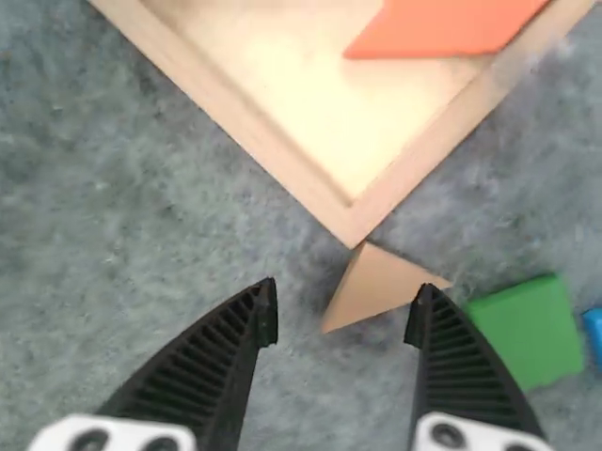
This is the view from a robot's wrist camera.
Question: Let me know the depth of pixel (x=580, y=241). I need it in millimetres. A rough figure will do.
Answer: Around 155mm.

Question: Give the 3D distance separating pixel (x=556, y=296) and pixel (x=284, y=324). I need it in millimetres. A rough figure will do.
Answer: It's about 96mm.

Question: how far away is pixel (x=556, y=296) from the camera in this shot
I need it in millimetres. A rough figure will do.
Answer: 150mm or so.

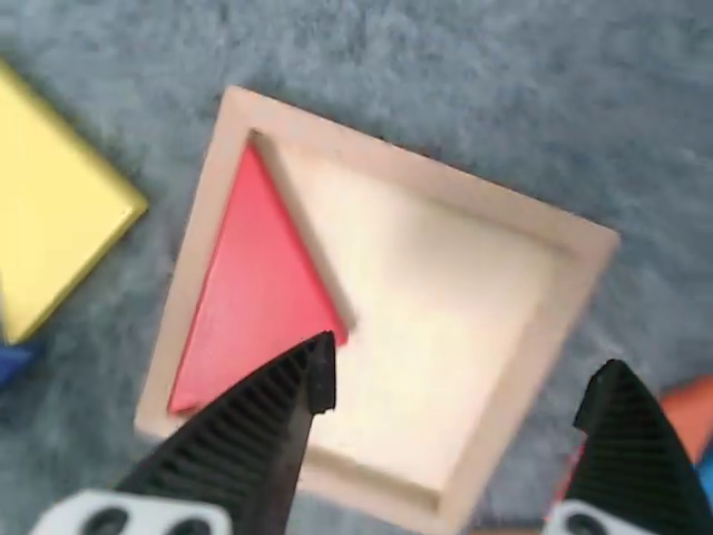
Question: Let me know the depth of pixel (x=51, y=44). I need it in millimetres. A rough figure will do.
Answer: Around 154mm.

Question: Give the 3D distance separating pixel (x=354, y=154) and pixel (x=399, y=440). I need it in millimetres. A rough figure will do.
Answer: It's about 102mm.

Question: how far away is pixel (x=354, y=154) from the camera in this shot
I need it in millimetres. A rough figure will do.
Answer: 152mm or so.

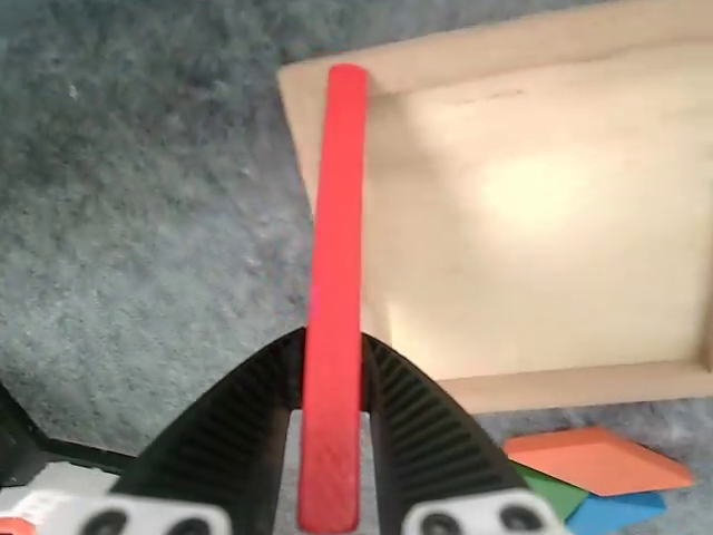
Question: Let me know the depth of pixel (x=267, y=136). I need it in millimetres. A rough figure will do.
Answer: Around 141mm.

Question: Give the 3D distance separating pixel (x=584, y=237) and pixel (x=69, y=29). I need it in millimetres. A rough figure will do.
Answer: It's about 152mm.

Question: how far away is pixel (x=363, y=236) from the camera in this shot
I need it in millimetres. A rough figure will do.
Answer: 155mm or so.

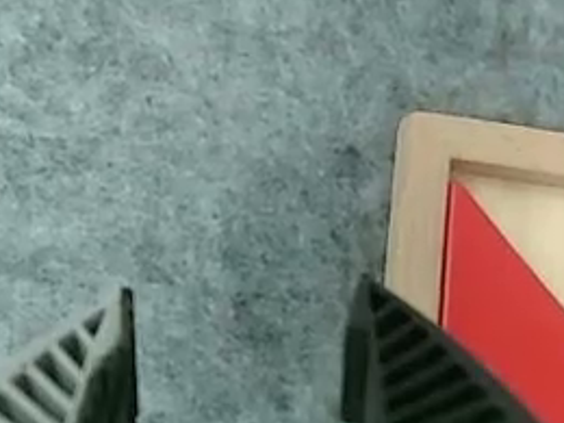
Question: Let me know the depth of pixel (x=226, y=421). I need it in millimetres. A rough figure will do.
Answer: Around 188mm.

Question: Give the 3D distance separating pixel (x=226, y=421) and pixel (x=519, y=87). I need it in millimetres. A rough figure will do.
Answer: It's about 90mm.

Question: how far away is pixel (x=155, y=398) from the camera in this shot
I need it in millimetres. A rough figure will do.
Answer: 188mm or so.

